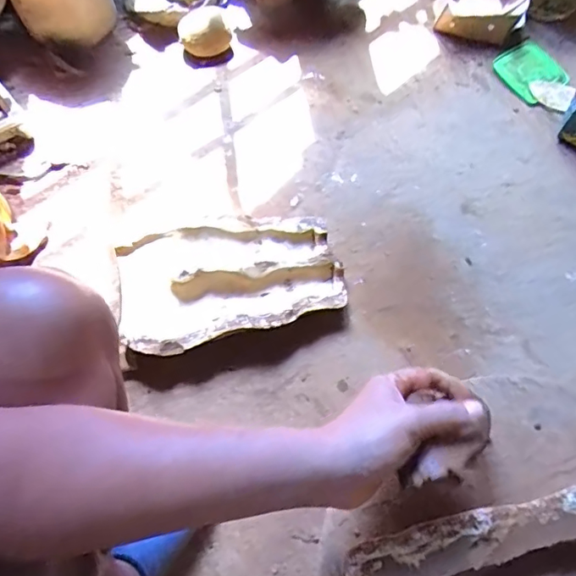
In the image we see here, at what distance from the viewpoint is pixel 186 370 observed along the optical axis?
0.782 m

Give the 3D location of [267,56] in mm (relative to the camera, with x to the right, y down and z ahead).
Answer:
(-42, -472, 1005)

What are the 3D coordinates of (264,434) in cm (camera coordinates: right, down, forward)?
(-1.6, 10.4, 35.4)

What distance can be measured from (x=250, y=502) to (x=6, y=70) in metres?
1.097

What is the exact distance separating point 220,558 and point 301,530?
0.117 metres

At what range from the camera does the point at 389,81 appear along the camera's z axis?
100.2 cm

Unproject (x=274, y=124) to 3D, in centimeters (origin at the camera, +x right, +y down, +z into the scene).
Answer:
(-2.5, -31.7, 95.7)

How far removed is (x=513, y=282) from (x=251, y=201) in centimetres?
48.2

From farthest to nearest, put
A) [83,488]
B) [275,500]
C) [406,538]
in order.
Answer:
1. [406,538]
2. [275,500]
3. [83,488]

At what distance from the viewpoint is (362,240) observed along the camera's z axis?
0.882 meters

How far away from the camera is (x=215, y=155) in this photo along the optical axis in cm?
93.1

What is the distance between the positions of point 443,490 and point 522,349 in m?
0.435

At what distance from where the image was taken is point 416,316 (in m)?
0.818

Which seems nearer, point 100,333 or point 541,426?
point 100,333

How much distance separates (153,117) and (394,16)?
1.866ft

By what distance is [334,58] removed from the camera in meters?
1.074

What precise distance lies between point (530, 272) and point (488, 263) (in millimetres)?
74

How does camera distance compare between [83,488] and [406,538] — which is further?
[406,538]

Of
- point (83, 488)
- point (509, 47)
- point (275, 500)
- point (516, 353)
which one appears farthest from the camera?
point (509, 47)

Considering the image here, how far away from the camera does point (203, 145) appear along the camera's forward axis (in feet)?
3.097

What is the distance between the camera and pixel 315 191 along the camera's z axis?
0.905 metres

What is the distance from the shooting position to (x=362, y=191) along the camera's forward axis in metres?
0.913

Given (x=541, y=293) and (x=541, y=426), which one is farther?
(x=541, y=293)
